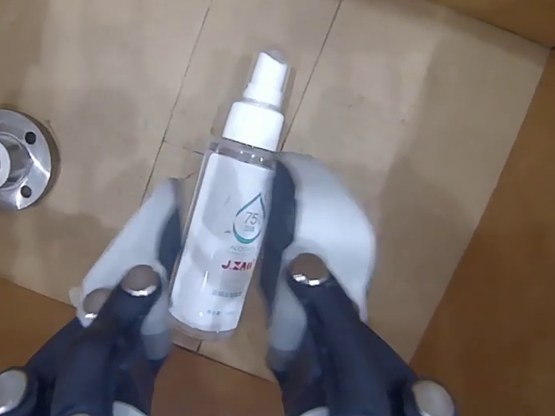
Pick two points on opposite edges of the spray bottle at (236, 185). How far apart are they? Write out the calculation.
Real size ~ 13.2 cm
Endpoints: (197, 337), (270, 55)
Size in pixels = sqrt((270 - 197)**2 + (337 - 55)**2) = 291 px
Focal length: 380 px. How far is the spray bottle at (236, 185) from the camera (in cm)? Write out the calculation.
Distance = focal length * real size / size in pixels = 380 * 13.2 / 291 = 17.2 cm
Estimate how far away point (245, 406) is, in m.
0.198
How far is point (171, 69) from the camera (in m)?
0.203
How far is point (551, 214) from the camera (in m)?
0.155
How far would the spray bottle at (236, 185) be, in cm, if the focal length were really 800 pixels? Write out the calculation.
Distance = focal length * real size / size in pixels = 800 * 13.2 / 291 = 36.3 cm
